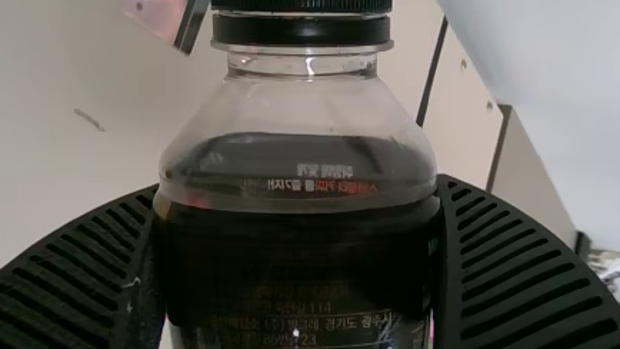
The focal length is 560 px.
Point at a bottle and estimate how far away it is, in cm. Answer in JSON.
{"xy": [297, 206], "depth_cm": 9.9}
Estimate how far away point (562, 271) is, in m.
0.098
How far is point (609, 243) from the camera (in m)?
1.446
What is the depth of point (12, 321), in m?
0.086
